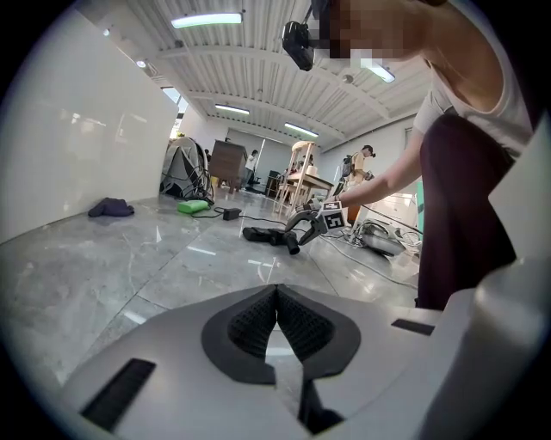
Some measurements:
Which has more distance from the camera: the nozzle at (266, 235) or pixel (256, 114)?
pixel (256, 114)
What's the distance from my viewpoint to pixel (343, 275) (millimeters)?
around 400 millimeters
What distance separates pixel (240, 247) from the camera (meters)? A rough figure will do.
around 0.40 meters
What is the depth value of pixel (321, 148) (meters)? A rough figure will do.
around 5.15 meters
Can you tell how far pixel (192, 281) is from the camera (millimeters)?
around 210 millimeters
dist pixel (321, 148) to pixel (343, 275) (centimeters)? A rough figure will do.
around 617 centimeters
